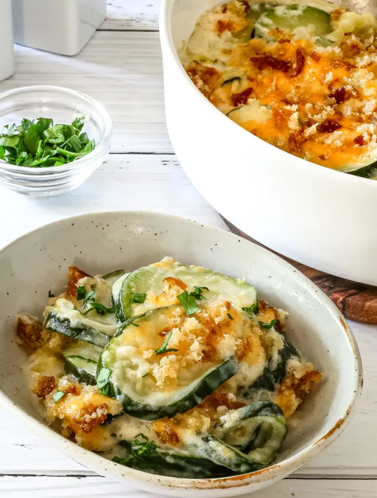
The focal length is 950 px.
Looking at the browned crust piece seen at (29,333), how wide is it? 1.0 centimetres
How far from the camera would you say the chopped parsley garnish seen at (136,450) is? 32.6 centimetres
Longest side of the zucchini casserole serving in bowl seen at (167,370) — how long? 10.6 centimetres
